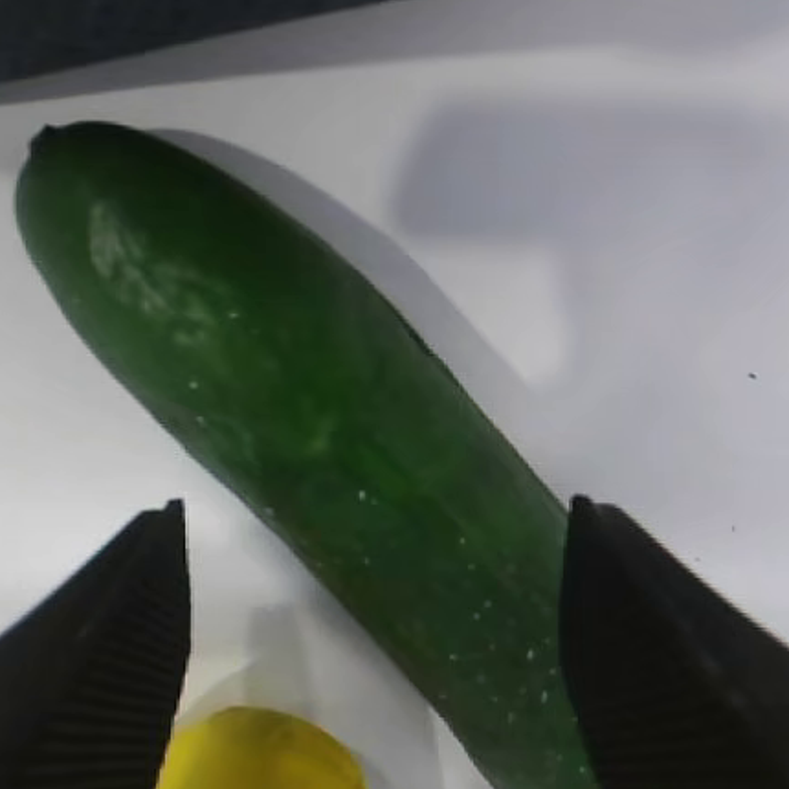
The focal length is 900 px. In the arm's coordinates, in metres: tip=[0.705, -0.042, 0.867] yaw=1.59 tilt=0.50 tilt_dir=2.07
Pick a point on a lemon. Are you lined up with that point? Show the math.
Lemon: at (246, 777)
Where the gripper would land: (329, 519)
Offset right in the image: about -0.013 m
Offset up in the image: about -0.042 m
Image right, in the arm's axes = (cos(yaw), sin(yaw)) = (cos(1.59), sin(1.59)) = (-0.019, 1.000)
Image up, in the arm's axes = (-sin(yaw), cos(yaw)) = (-1.000, -0.019)
Move = offset right * image right + offset up * image up = -0.013 * (-0.019, 1.000) + (-0.042) * (-1.000, -0.019) = (0.042, -0.012) m
New position = tip + move = (0.705, -0.042) + (0.042, -0.012) = (0.747, -0.054) m
Distance to move = sqrt(0.042^2 + (-0.012)^2) = 0.044 m
Lined up (within 0.02 m)? 0.044 >= 0.02, so no
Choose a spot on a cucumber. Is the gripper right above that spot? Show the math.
Cucumber: at (246, 336)
Where the gripper would land: (329, 519)
Offset right in the image: about -0.011 m
Offset up in the image: about 0.028 m
Image right, in the arm's axes = (cos(yaw), sin(yaw)) = (cos(1.59), sin(1.59)) = (-0.019, 1.000)
Image up, in the arm's axes = (-sin(yaw), cos(yaw)) = (-1.000, -0.019)
Move = offset right * image right + offset up * image up = -0.011 * (-0.019, 1.000) + 0.028 * (-1.000, -0.019) = (-0.028, -0.012) m
New position = tip + move = (0.705, -0.042) + (-0.028, -0.012) = (0.677, -0.054) m
Distance to move = sqrt((-0.028)^2 + (-0.012)^2) = 0.030 m
Lined up (within 0.02 m)? 0.030 >= 0.02, so no
